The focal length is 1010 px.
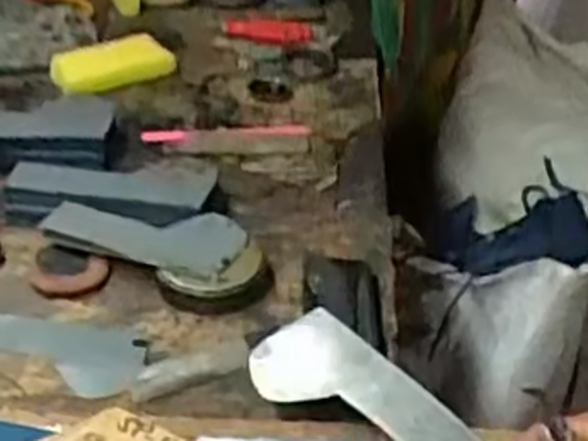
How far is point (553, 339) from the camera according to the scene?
0.994 m

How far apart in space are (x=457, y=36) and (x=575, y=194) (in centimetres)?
31.4

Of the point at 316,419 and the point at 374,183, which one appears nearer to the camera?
the point at 316,419

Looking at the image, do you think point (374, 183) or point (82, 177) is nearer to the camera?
point (82, 177)

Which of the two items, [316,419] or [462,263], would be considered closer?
[316,419]

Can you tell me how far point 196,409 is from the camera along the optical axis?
2.104ft

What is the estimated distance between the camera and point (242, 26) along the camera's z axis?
3.493ft

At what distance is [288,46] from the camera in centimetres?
105.7

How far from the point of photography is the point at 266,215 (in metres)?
0.815

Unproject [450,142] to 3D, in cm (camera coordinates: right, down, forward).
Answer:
(18.6, -9.3, 120.2)

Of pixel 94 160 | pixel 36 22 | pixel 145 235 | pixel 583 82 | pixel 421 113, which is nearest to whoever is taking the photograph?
pixel 145 235

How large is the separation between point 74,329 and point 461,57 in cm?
85.6

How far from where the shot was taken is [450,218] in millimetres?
1240

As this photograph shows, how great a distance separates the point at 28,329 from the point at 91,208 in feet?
0.346

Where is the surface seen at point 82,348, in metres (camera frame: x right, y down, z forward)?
(-0.139, 0.085, 0.678)

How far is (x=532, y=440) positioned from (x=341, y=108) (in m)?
0.494

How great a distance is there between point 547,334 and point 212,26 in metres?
0.465

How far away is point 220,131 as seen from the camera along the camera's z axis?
0.931m

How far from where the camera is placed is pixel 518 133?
3.973 ft

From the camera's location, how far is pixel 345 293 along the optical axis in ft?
2.395

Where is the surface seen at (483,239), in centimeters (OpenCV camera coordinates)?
(23.7, 2.3, 125.6)

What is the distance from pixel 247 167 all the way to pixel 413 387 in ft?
1.219

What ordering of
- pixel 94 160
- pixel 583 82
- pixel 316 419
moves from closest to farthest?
pixel 316 419
pixel 94 160
pixel 583 82
